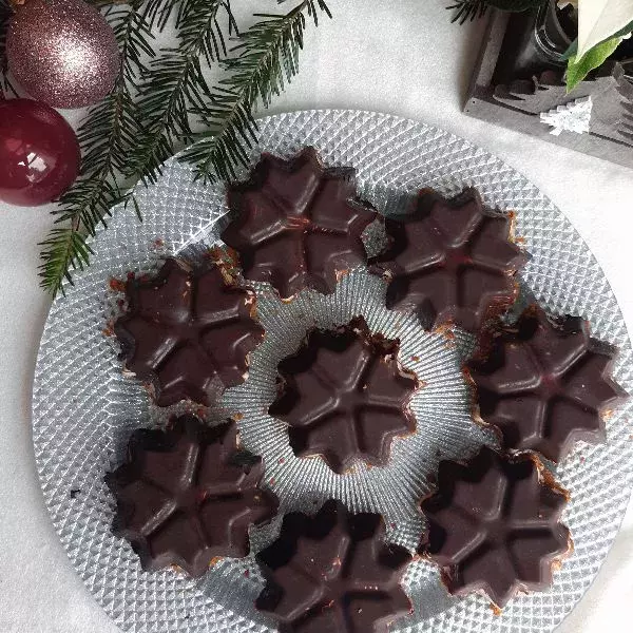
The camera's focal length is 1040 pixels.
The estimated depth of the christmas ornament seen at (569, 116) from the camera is 0.501 meters.
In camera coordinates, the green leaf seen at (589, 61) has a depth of 0.412 meters.
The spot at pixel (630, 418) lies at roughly 0.542 meters from the camera.
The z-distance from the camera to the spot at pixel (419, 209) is 0.532 meters.
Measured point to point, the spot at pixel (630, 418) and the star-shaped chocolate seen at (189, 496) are 0.232 meters apart.
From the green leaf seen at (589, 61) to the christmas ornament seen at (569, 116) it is 0.091 meters.
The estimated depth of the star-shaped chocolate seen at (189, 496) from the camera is 0.524 meters.
